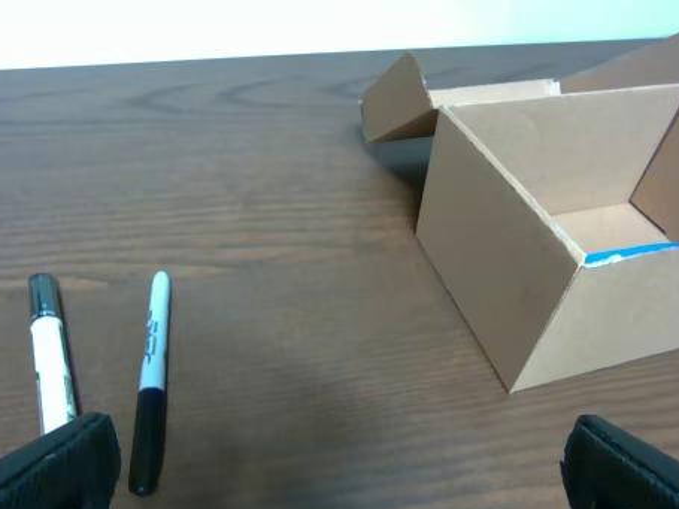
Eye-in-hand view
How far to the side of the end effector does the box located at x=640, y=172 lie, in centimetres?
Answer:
Around 23.4 centimetres right.
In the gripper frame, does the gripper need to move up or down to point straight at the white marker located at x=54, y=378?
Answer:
Move down.
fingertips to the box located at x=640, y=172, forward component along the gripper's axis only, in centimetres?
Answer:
Roughly 29.6 centimetres ahead of the tips.
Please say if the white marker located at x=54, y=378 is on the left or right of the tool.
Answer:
Left, judging by the image.
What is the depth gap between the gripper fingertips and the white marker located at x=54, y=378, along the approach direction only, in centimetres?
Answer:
Estimated 12.0 centimetres.
